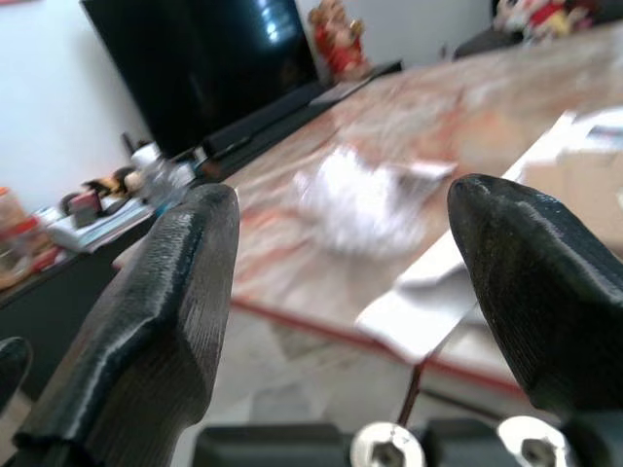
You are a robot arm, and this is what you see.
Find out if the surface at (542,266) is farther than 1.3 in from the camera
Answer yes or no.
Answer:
Yes.
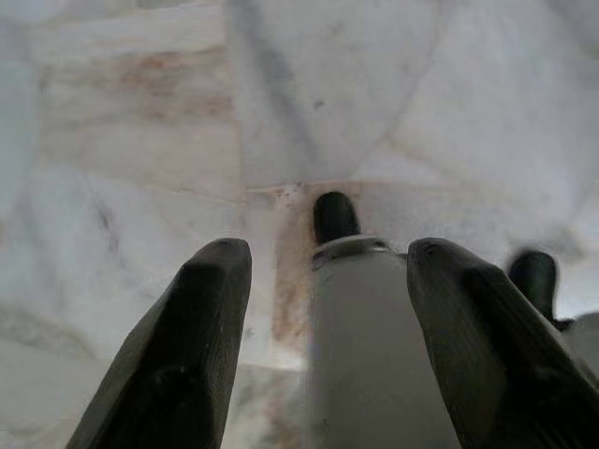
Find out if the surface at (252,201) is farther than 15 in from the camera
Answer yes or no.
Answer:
Yes.
